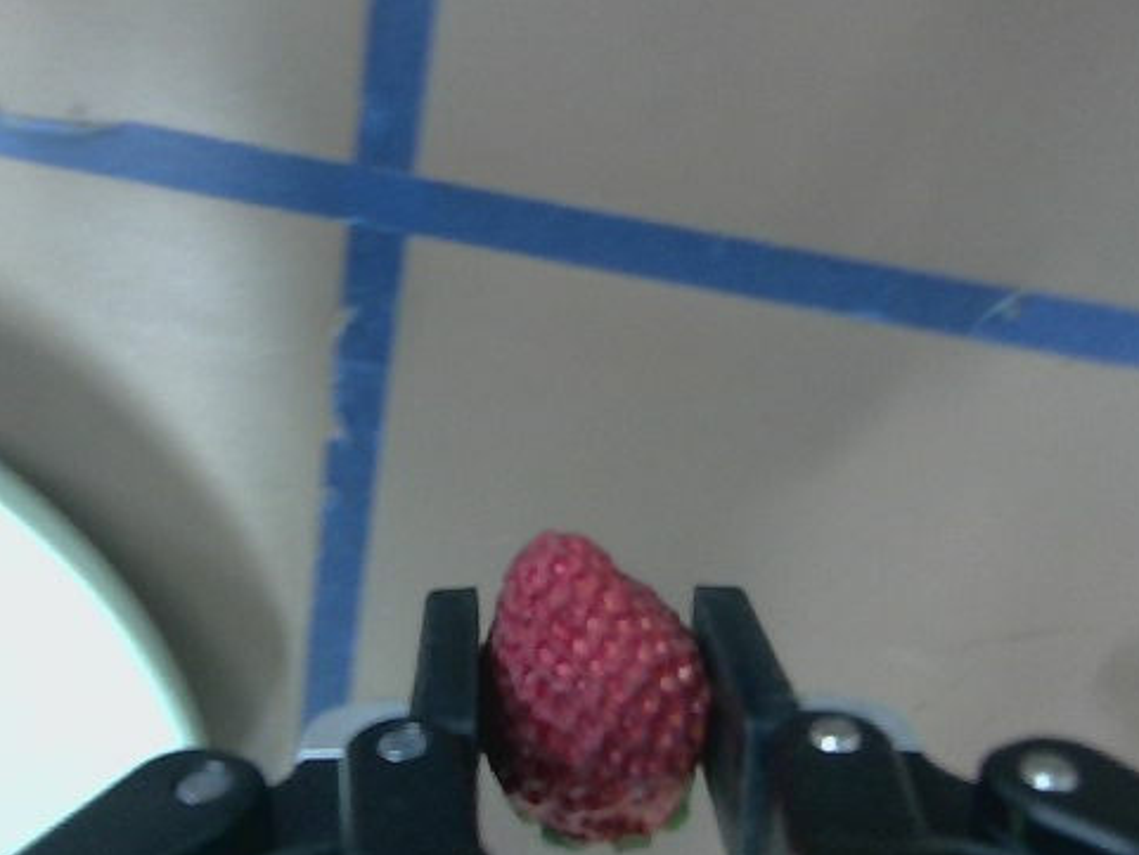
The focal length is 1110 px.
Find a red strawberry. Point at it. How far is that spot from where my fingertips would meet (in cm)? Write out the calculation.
Where the fingertips would meet: at (588, 658), depth ~ 15.9 cm
Red strawberry: at (597, 695), depth ~ 13.2 cm
Forward = object depth - fingertip depth = 13.2 - 15.9 = -2.7 cm
Right of the fingertips ~ -0.1 cm
Down from the fingertips ~ -0.2 cm
Straight-line distance = sqrt(forward**2 + right**2 + down**2) = sqrt((-2.7)**2 + (-0.1)**2 + (-0.2)**2) = 2.7 cm
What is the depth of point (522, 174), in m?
0.17
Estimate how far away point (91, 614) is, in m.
0.20
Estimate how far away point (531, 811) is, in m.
0.13
